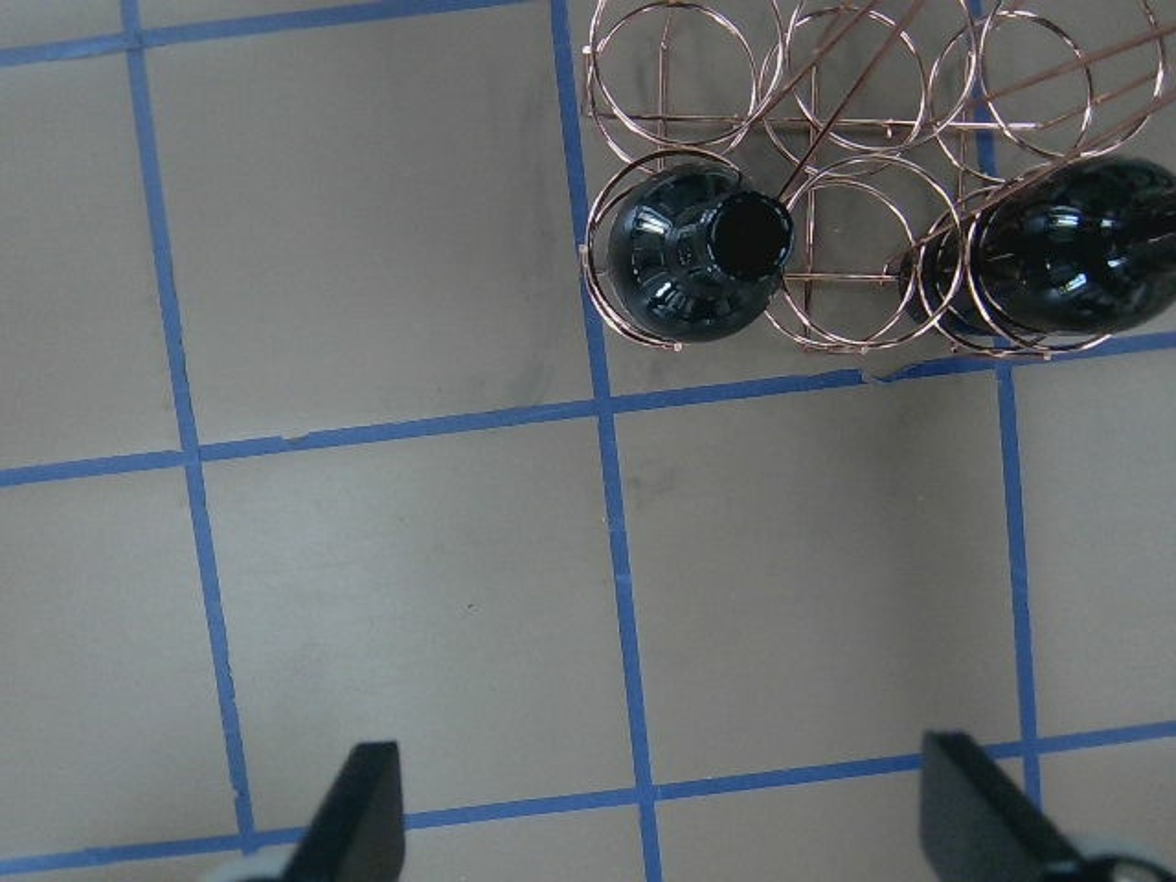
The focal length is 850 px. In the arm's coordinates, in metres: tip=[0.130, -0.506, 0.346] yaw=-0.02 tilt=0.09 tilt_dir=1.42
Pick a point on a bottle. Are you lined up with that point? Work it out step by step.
Bottle: pixel (701, 243)
Going straight down, the gripper lands at: (607, 526)
Gap right in the image ~ 0.028 m
Gap up in the image ~ 0.121 m
Image right, in the arm's axes = (cos(yaw), sin(yaw)) = (cos(-0.02), sin(-0.02)) = (1.000, -0.020)
Image up, in the arm's axes = (-sin(yaw), cos(yaw)) = (0.020, 1.000)
Move = gap right * image right + gap up * image up = 0.028 * (1.000, -0.020) + 0.121 * (0.020, 1.000) = (0.030, 0.120) m
New position = tip + move = (0.130, -0.506) + (0.030, 0.120) = (0.160, -0.386) m
Length of the move = sqrt(0.030**2 + 0.120**2) = 0.124 m
Lined up (within 0.02 m)? 0.124 >= 0.02, so no
